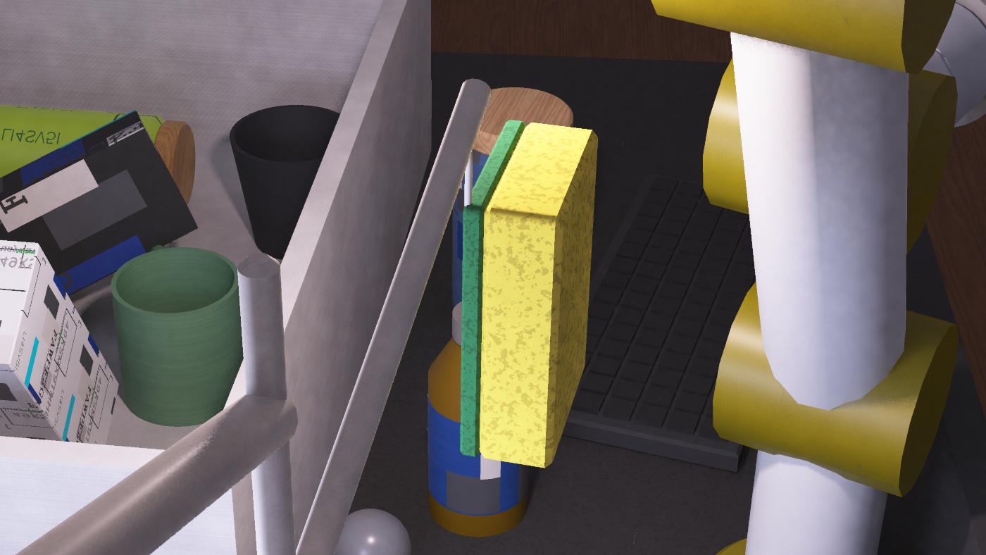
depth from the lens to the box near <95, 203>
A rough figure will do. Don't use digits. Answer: Forty-three inches
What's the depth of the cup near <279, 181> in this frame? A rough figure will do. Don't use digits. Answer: Forty-six inches
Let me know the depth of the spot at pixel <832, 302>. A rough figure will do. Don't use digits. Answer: Twenty-eight inches
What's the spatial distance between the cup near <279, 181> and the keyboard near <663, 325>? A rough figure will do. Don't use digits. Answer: Ten inches
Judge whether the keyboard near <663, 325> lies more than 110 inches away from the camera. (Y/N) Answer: N
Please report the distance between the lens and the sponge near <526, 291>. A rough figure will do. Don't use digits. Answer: Twenty-one inches
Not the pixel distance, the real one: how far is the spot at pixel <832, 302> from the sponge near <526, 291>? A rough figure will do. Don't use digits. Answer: Nine inches
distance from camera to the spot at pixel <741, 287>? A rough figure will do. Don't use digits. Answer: Forty-six inches
